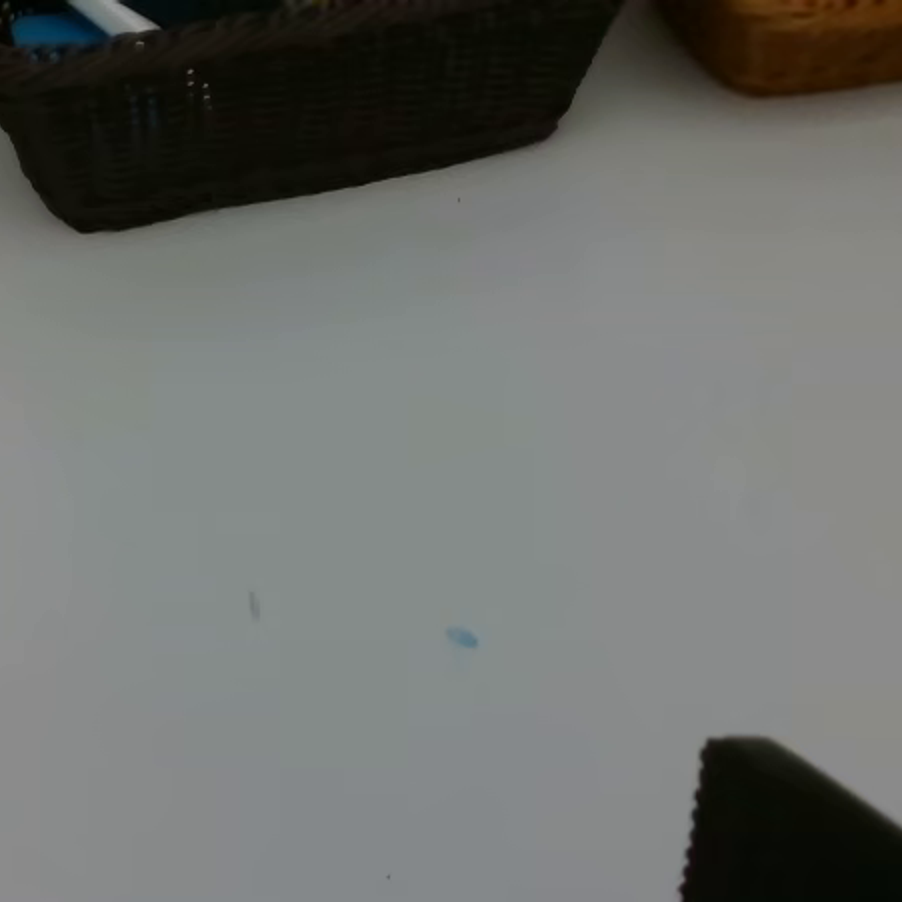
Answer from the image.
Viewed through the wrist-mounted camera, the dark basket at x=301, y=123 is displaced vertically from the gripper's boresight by 1.7 centimetres up.
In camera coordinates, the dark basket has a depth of 49.5 centimetres.
